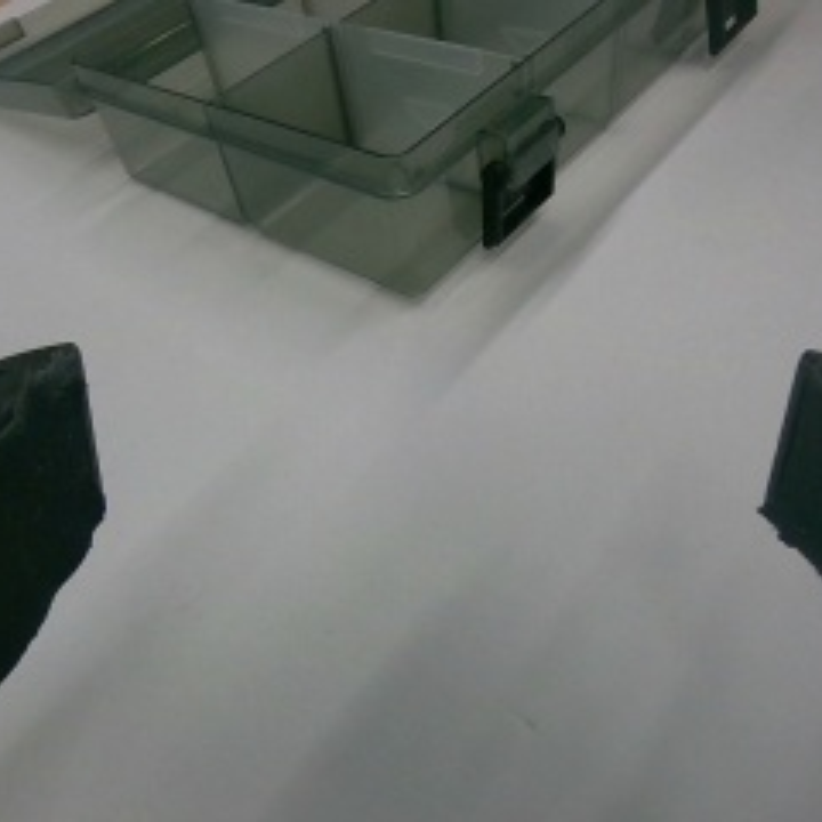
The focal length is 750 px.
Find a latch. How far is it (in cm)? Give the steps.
Position in the image: (522, 135)
Opposite edges: (522, 104), (522, 220)
Apparent size = 220 - 104 = 116 px
Physical size ≈ 2.9 cm
Depth = focal length × physical size / apparent size = 750 × 2.9 / 116 = 18.8 cm
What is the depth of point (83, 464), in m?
0.090
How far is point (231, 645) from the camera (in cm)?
13.7
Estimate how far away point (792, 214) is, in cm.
19.3
